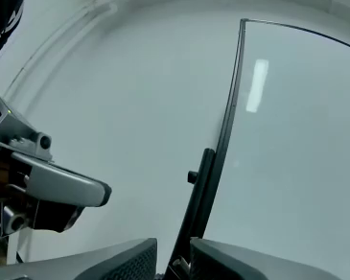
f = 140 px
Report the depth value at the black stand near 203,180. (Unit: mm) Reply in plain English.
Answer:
It's about 236 mm away.
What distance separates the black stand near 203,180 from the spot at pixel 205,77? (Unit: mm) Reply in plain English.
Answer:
About 673 mm apart.
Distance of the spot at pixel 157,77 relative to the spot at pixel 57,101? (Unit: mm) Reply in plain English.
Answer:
The distance is about 1023 mm.
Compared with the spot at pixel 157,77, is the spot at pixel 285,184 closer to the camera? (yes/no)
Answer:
Yes.
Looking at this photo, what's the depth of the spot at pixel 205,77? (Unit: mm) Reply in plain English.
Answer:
The camera is 763 mm from the spot at pixel 205,77.
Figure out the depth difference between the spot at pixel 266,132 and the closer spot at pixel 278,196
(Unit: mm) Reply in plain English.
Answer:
54 mm farther.
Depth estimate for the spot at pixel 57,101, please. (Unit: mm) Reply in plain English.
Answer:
Depth: 1150 mm.
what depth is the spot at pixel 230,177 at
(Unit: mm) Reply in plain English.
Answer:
Roughly 235 mm.
